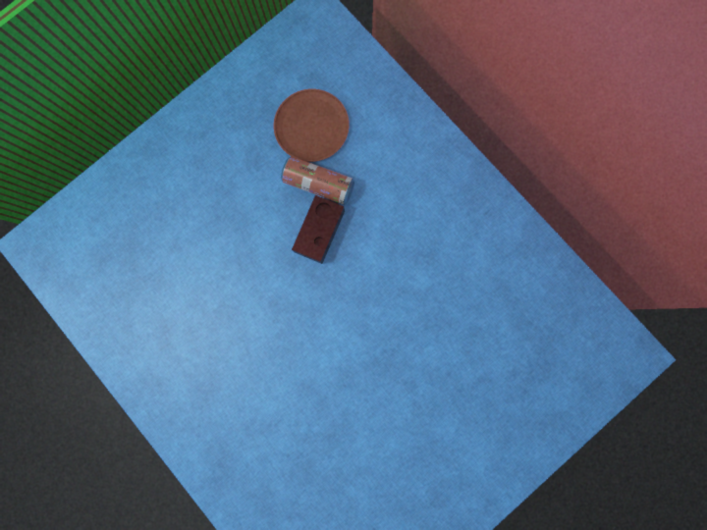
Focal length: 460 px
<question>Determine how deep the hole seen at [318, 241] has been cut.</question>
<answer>1.3 cm</answer>
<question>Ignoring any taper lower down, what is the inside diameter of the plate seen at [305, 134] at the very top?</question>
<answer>14.4 cm</answer>
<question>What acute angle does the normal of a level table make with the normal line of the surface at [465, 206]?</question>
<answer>0 degrees</answer>
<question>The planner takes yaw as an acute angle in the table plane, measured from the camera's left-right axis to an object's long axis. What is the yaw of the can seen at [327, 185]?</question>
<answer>21 degrees</answer>
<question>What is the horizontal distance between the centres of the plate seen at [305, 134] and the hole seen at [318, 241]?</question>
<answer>24.1 cm</answer>
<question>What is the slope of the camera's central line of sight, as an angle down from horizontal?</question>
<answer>84 degrees</answer>
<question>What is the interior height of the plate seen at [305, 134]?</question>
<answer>0.8 cm</answer>
